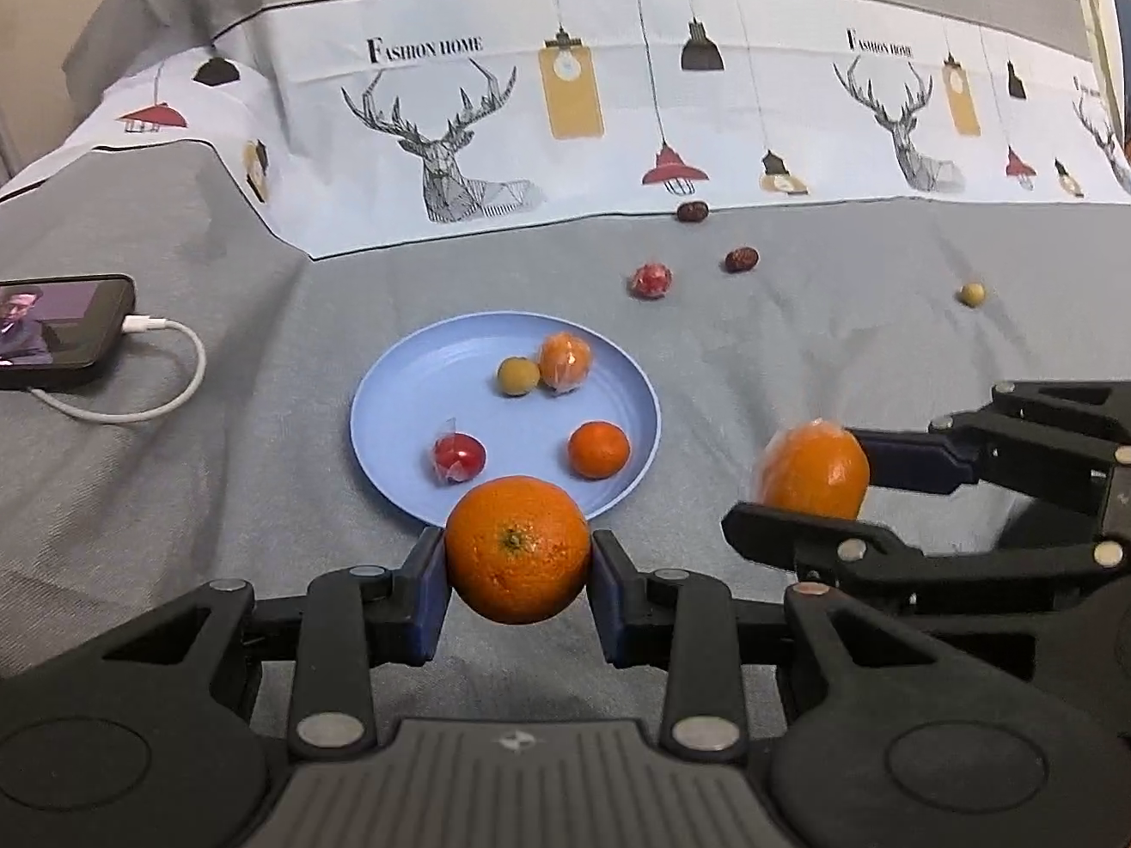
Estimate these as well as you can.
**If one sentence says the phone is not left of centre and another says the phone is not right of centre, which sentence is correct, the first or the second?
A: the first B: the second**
B

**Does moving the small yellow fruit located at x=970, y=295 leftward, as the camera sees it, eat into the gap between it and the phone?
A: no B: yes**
B

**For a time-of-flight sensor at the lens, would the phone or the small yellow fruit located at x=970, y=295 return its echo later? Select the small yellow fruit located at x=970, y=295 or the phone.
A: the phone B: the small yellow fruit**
B

